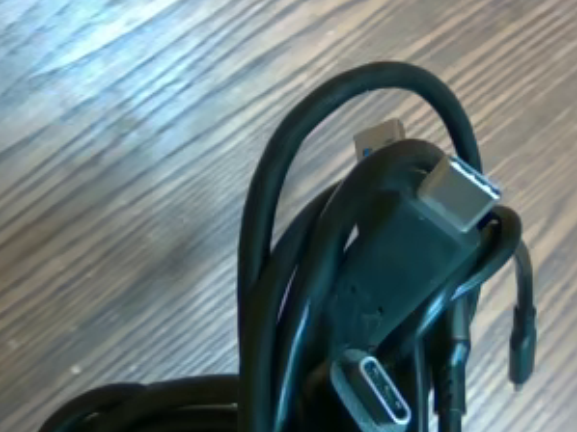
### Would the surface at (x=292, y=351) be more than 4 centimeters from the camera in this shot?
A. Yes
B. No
A.

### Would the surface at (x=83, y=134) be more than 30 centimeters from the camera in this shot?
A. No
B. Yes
A.

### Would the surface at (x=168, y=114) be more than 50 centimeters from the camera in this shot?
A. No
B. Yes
A.

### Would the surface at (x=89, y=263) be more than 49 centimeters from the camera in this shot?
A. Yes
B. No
B.

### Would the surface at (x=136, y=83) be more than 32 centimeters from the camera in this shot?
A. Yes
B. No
B.

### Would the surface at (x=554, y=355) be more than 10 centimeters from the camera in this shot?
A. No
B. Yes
B.

